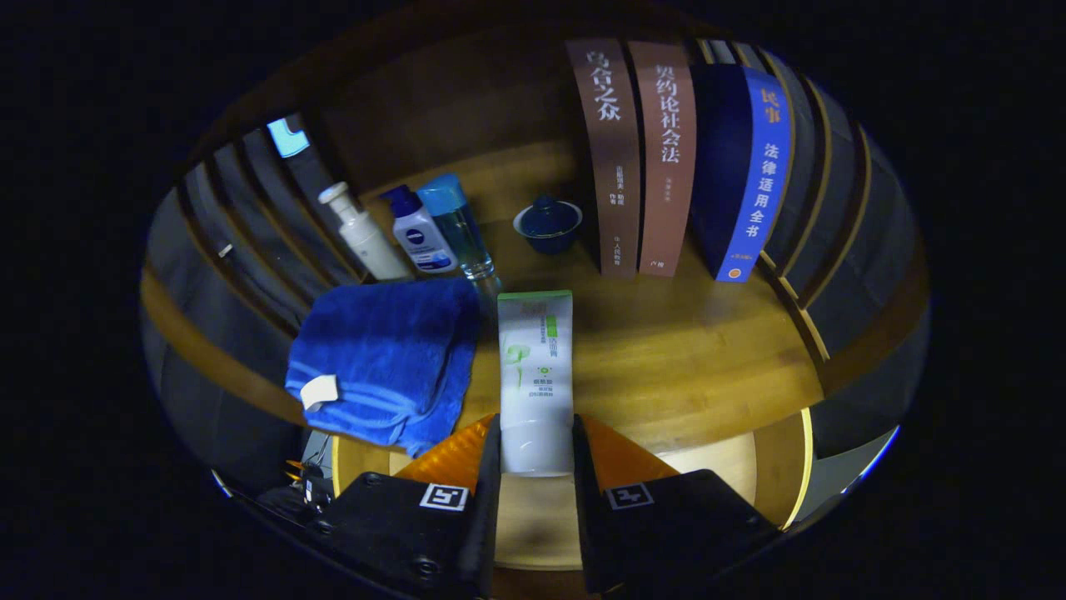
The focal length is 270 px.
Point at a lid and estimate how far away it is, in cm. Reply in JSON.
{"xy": [547, 223], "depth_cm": 28.0}
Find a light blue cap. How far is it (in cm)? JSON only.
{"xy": [445, 196], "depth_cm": 21.1}
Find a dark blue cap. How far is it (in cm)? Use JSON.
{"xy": [403, 202], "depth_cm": 24.3}
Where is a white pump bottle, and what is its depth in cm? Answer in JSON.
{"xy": [361, 233], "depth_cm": 24.1}
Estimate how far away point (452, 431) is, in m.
0.198
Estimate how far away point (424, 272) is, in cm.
33.2
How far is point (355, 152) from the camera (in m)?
0.248
